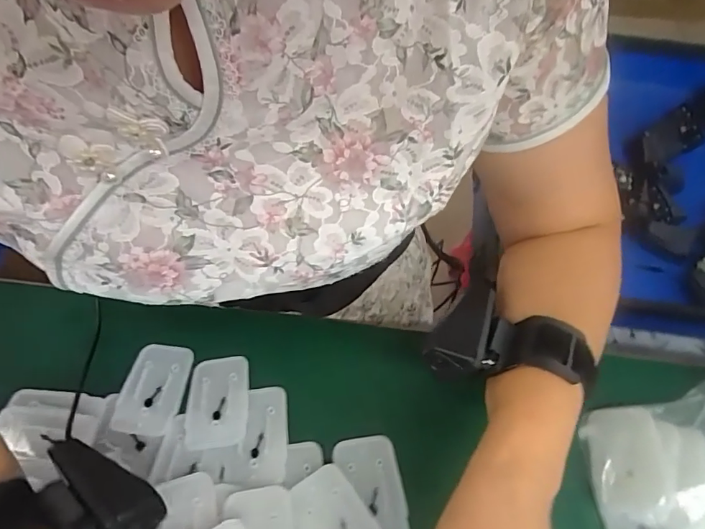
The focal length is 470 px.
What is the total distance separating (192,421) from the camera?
34.3 centimetres

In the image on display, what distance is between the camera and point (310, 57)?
0.200 metres

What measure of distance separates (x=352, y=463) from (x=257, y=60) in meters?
0.267

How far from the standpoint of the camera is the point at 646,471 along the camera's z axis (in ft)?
1.012

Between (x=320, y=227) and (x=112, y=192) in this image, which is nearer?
(x=112, y=192)

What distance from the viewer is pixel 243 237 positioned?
257 mm

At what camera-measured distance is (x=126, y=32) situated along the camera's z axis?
0.563 feet

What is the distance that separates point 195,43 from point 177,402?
263 mm

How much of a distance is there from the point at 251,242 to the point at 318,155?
61mm

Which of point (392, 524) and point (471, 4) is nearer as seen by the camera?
point (471, 4)

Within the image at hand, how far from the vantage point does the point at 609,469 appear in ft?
1.024

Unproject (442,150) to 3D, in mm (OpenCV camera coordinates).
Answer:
(44, -56, 232)

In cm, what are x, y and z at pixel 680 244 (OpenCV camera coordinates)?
(41.8, -2.6, 60.2)

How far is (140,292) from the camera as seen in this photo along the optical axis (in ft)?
0.862

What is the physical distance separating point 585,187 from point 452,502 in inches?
8.02

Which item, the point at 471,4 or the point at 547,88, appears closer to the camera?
the point at 471,4

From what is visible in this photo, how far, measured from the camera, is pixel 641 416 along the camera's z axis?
0.328 meters

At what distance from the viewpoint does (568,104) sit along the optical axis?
249 millimetres

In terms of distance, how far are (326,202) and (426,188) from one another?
53 millimetres

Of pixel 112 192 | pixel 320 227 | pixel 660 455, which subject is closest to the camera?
pixel 112 192

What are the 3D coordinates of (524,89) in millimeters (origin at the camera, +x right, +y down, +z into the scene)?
(87, -88, 238)

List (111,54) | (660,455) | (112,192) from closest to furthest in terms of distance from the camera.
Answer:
(111,54)
(112,192)
(660,455)

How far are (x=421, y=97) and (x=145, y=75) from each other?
0.375 ft
